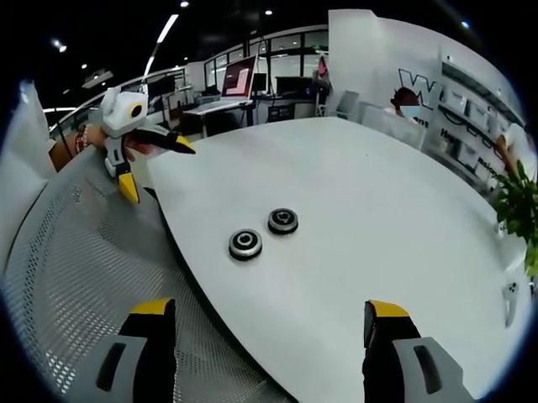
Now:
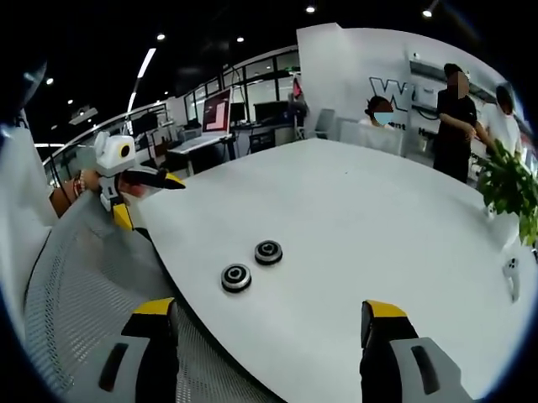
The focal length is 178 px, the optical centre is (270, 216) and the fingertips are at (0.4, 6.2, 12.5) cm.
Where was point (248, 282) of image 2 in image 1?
[258, 251]
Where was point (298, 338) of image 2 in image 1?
[306, 320]
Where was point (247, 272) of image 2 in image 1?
[258, 239]
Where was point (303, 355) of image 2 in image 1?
[307, 340]
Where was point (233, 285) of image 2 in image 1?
[241, 253]
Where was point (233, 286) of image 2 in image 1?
[241, 253]
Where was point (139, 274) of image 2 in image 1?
[142, 235]
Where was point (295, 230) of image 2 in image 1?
[312, 202]
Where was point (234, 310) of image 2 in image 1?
[240, 280]
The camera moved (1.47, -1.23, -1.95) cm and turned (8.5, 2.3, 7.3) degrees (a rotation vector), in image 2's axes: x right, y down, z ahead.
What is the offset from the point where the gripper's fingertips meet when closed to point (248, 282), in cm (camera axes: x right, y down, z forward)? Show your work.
In image 1: (258, 251)
Lens distortion: small
Without the rotation = (258, 251) rotated by (-8.5, -2.3, -7.3) degrees = (257, 281)
Shift in x = 257 − 248 = 9 px, too small to triangulate
Depth ≈ 23.0 cm
Right of the camera ≈ -3.1 cm
Down from the camera ≈ 9.1 cm
From the fingertips = (right, down, depth) − fingertips = (-3.1, 9.1, 23.0) − (0.4, 6.2, 12.5) = (-3.5, 2.9, 10.5) cm
Between the fingers? no
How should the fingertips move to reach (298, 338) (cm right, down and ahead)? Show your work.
In image 1: (306, 320)
Lens distortion: large, but it mostly cancels out here
Without the rotation = (306, 320) rotated by (-8.5, -2.3, -7.3) degrees = (318, 352)
Shift in x = 318 − 298 = 20 px
Pixels from centre = 318 − 270 = 48 px
Depth = (focal length × move right − pixels from centre × move ahead) / shift = (178 × 1.47 − 48 × (-1.95)) / 20 = (261.66 − (-93.6)) / 20 = 355.26 / 20 = 17.8 cm
Right of the camera ≈ 3.4 cm
Down from the camera ≈ 15.0 cm
From the fingertips = (right, down, depth) − fingertips = (3.4, 15.0, 17.8) − (0.4, 6.2, 12.5) = (3.0, 8.8, 5.3) cm
Between the fingers? no
